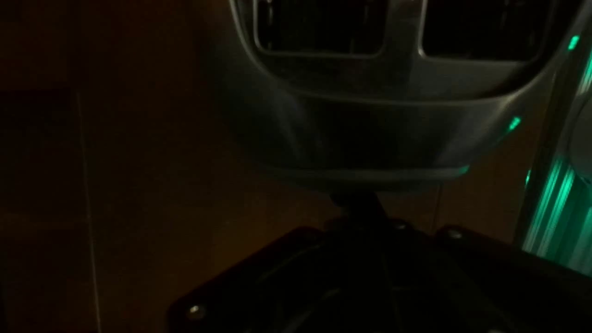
Operator: Which is nearer to us in this shot, the toaster at (397, 132) or point (41, 45)?
Robot: The toaster at (397, 132).
Operator: What distance is point (41, 102) from the camera at? Round it.
Robot: Approximately 27 centimeters.
Operator: Determine whether point (66, 285) is located at a distance greater than 55 centimeters from the camera.
Robot: No.
Operator: distance camera point (150, 58)
Round it.
Robot: Approximately 26 centimeters.
Operator: Tell me the distance from the viewpoint to point (410, 81). Round it.
Robot: Approximately 11 centimeters.
